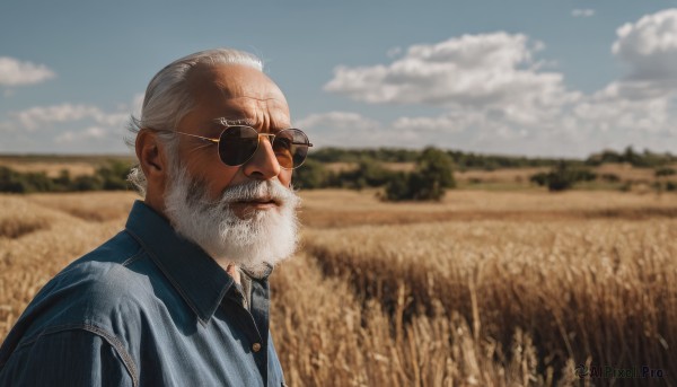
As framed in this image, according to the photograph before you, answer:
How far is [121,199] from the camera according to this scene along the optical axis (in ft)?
146

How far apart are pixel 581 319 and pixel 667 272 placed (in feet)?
2.73

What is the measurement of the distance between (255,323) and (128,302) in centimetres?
56

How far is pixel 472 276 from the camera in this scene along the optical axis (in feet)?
20.5

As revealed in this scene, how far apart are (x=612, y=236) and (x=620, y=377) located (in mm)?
4428

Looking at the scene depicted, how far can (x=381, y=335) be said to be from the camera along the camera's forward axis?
4020mm

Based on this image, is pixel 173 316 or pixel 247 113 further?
pixel 247 113

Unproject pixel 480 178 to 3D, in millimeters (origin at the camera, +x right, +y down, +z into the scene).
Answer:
(19678, -2038, 78875)

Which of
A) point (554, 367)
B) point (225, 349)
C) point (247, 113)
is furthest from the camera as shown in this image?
point (554, 367)

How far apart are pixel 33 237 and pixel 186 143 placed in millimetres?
9741

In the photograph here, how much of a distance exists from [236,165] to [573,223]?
59.6 ft

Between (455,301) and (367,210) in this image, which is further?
(367,210)

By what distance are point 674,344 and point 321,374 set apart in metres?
3.14

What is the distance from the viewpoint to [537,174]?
7125 cm

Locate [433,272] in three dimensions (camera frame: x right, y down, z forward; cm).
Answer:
(122, 101, 725)

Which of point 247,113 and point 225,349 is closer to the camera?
point 225,349

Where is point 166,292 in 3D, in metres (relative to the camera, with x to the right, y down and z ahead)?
(-0.43, 0.25, 1.42)

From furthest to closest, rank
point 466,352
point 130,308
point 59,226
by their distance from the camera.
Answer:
1. point 59,226
2. point 466,352
3. point 130,308

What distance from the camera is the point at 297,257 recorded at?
10.4 metres

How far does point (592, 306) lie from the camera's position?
16.7ft

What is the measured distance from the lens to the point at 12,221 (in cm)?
2255

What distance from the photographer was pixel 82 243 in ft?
31.0

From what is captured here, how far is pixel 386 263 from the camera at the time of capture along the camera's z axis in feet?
29.9
